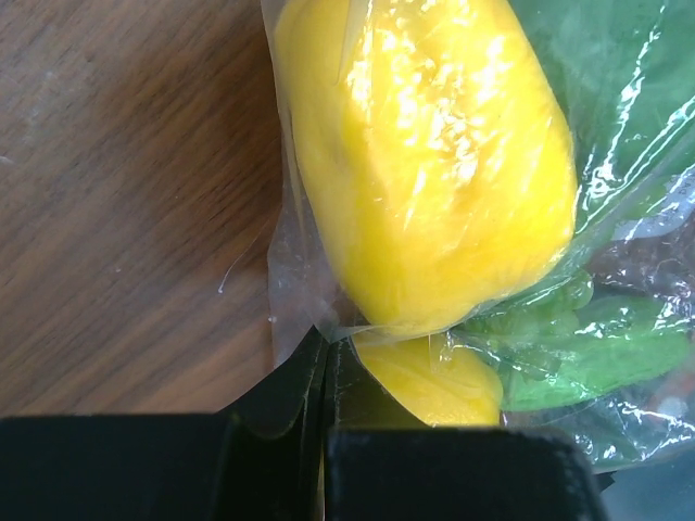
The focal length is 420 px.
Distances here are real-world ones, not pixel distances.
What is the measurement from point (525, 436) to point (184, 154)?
13.2 cm

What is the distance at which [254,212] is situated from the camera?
0.152 m

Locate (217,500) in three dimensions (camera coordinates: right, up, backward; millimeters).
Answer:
(-11, -20, -35)

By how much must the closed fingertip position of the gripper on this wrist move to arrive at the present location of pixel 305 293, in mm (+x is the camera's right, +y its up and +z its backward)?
(-10, 14, -6)

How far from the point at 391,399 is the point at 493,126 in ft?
0.202

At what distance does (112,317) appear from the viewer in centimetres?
15.5

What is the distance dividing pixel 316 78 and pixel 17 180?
3.98 inches

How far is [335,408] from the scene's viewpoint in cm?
7.8

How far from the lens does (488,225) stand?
95 millimetres

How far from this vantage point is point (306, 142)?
0.095 metres

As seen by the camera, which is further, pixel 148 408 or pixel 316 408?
pixel 148 408

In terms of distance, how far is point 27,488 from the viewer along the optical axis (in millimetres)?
30

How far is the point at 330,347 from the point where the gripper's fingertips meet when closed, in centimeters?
3.0

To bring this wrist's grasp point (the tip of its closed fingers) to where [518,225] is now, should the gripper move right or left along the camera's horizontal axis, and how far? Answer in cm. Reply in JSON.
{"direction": "right", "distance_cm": 4.5}

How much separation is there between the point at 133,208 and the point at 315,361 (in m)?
0.083

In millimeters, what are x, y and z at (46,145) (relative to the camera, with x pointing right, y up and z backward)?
(-90, 35, -122)

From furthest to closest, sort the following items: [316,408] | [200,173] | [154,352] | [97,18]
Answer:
[154,352]
[200,173]
[97,18]
[316,408]

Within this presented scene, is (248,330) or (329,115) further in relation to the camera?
(248,330)

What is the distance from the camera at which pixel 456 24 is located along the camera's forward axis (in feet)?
0.280

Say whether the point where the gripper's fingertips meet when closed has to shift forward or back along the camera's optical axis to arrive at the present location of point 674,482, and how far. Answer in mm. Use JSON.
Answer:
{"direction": "forward", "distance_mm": 253}

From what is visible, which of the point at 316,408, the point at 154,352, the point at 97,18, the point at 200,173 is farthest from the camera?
the point at 154,352

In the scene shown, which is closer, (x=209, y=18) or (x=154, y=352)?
(x=209, y=18)

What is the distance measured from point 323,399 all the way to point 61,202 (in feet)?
0.352

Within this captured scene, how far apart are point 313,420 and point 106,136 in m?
0.107

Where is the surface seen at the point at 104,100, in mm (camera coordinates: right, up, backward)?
(-72, 47, -121)

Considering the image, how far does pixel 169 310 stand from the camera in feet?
0.527

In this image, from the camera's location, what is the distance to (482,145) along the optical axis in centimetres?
9.2
